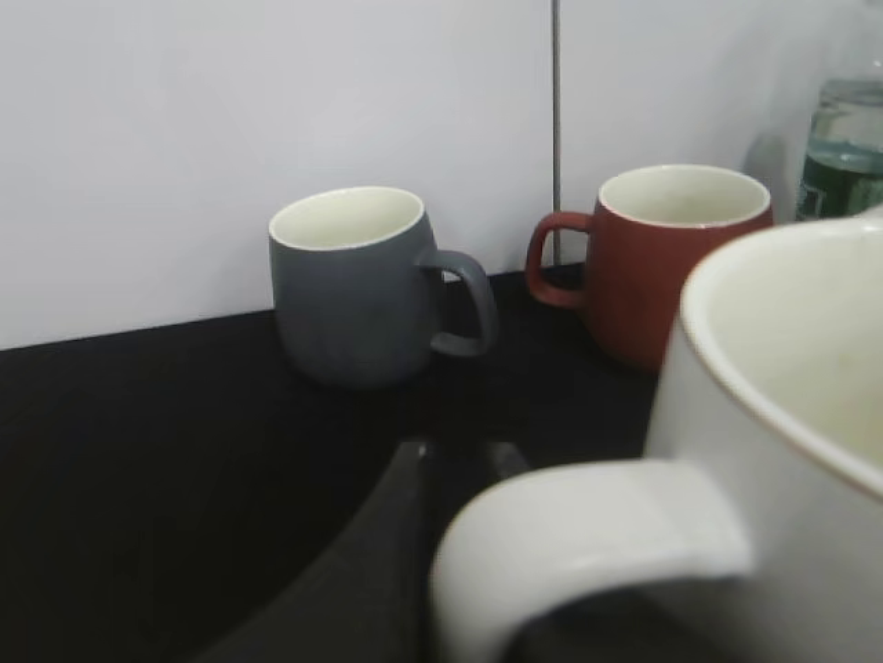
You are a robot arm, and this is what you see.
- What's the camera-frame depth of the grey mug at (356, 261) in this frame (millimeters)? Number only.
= 307
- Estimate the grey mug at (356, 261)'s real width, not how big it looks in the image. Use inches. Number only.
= 3.8
